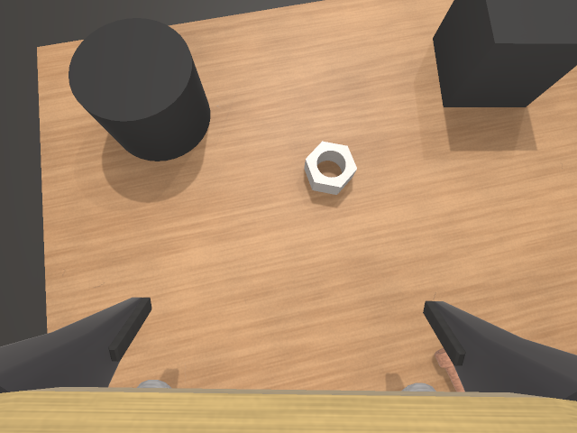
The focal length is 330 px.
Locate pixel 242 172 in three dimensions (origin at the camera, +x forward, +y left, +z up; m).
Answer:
(0.150, 0.021, 0.020)

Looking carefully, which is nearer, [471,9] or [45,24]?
[471,9]

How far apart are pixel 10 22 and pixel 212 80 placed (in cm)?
11.0

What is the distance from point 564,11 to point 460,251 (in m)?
0.099

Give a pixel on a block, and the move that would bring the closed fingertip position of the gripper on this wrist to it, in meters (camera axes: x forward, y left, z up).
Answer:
(504, 50), offset (0.030, -0.082, 0.087)

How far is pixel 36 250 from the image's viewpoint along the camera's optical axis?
0.140m

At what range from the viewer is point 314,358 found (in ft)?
0.427

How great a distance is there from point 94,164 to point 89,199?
0.054 ft

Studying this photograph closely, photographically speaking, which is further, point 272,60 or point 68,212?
point 272,60

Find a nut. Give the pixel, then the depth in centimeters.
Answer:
(334, 156), 14.7 centimeters

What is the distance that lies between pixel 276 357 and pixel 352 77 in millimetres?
133

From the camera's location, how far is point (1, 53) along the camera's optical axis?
0.164 metres

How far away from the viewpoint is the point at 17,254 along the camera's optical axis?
0.139 m

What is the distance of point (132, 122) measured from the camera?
11.9cm

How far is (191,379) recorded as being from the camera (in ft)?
0.417

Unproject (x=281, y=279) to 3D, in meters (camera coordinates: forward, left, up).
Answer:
(0.138, 0.003, -0.026)

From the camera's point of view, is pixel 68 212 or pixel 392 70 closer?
pixel 68 212

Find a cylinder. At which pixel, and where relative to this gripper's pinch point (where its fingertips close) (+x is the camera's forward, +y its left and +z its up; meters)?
(141, 87), offset (0.026, 0.053, 0.072)

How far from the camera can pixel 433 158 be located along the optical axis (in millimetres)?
154

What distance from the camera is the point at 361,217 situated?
145 mm
